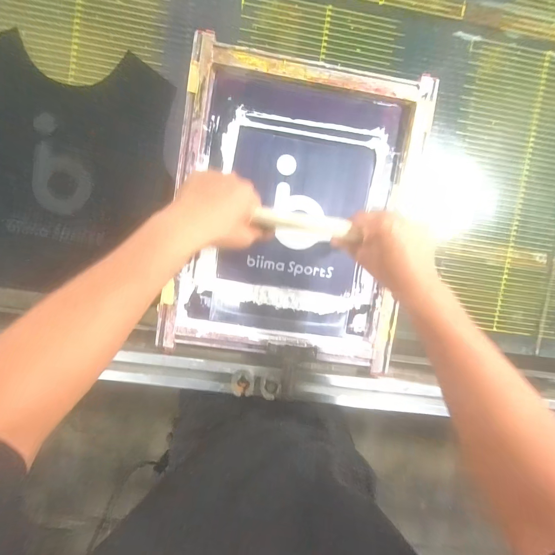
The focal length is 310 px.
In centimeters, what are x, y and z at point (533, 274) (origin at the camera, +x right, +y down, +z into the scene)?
(48.8, -0.6, 58.3)

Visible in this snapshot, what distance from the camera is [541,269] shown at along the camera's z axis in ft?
1.903

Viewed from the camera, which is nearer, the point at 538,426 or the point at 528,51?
the point at 538,426

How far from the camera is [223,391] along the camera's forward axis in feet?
1.692

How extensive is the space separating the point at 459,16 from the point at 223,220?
0.568 m

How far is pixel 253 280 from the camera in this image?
0.536 metres

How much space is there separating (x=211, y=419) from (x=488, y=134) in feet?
2.275

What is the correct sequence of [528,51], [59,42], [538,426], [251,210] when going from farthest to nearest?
[528,51] → [59,42] → [251,210] → [538,426]

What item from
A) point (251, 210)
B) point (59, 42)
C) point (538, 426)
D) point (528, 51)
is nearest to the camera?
point (538, 426)

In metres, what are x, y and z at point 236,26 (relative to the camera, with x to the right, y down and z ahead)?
(-0.068, -0.414, 0.504)

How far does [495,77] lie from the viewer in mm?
547

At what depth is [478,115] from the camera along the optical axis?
54.7 centimetres

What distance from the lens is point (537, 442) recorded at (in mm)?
258

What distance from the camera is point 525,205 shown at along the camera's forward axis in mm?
575

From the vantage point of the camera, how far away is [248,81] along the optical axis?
1.651 ft

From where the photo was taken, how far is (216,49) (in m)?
0.482

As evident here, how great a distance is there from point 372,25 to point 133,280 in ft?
1.891

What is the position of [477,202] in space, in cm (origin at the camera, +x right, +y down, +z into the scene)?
(36.4, -13.6, 55.7)

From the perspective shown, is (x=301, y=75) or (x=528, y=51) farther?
(x=528, y=51)

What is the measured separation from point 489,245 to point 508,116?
233 millimetres

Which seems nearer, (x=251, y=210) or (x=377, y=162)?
(x=251, y=210)

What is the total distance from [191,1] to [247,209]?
1.334 feet

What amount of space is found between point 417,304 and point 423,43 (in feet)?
1.603
